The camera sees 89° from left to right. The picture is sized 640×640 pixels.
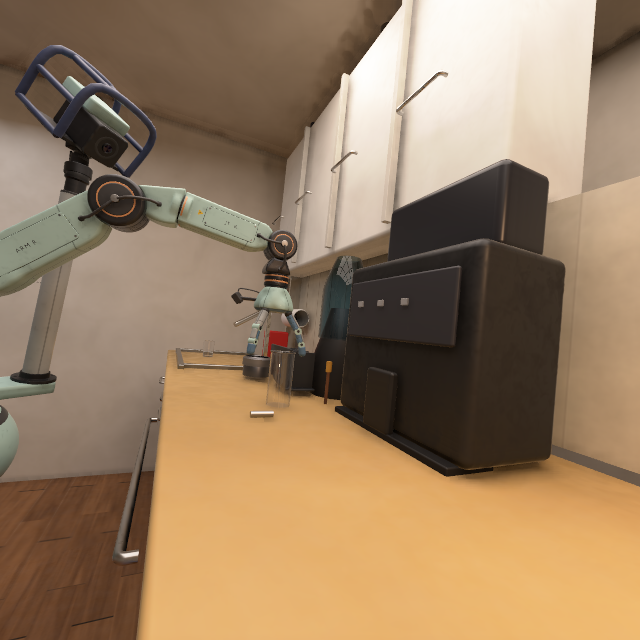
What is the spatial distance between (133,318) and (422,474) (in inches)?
92.68

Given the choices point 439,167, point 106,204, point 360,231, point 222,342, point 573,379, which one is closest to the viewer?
point 106,204

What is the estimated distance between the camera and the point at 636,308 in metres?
0.637

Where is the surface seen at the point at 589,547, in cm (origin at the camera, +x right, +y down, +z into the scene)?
(32.4, 27.3, 39.1)

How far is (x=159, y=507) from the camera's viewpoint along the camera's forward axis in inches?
15.10

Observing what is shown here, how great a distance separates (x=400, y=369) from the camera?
0.721 metres

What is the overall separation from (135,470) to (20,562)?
4.091ft

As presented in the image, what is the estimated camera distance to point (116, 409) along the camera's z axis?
2.300 meters

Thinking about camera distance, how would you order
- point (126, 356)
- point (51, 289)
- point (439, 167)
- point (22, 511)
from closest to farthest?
point (51, 289)
point (439, 167)
point (22, 511)
point (126, 356)

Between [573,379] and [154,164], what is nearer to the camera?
[573,379]

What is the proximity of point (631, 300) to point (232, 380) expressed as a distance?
3.820 feet

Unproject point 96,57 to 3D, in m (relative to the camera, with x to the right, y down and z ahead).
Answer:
(-1.298, -1.524, 1.888)

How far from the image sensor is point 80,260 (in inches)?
86.67

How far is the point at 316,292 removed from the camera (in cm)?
207.7

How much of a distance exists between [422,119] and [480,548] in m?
1.136

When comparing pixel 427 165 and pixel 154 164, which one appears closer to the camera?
pixel 427 165

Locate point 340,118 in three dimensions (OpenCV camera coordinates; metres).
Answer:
(0.097, -0.958, 1.546)

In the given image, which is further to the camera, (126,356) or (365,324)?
(126,356)

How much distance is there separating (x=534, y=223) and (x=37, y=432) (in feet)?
9.382

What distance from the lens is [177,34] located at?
1678mm

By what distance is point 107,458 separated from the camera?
89.83 inches

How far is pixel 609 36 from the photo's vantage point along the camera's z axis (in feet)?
4.792

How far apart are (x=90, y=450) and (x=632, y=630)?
2.769m
